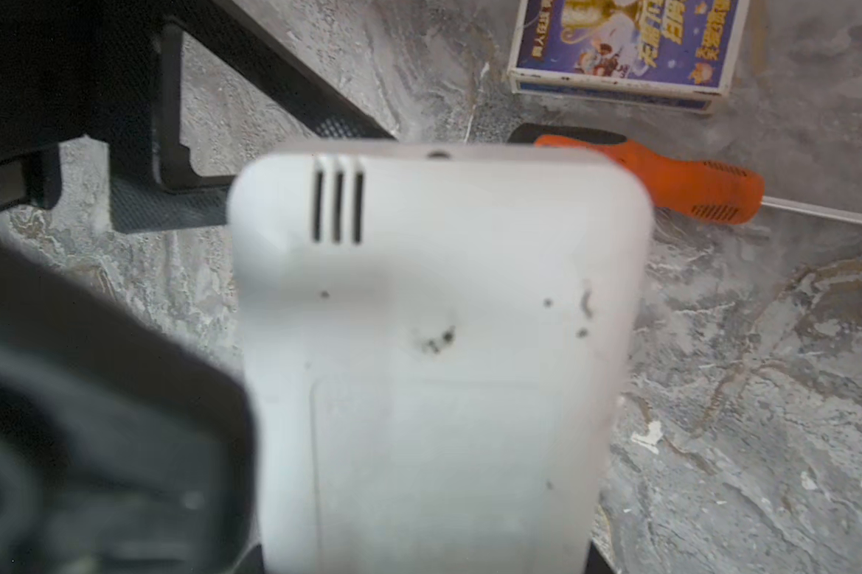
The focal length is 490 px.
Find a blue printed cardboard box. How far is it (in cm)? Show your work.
Position in the image: (633, 14)
Edges: (521, 3), (744, 27)
Apparent span = √((744 - 521)² + (27 - 3)²) = 224 px
Physical span ≈ 8.9 cm
Distance from the camera = focal length × physical span / apparent span = 490 × 8.9 / 224 = 19.5 cm
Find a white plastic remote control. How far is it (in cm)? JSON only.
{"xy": [442, 390], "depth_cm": 6.4}
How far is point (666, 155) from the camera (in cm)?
21.9
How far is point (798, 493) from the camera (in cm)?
20.3
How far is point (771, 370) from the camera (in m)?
0.21
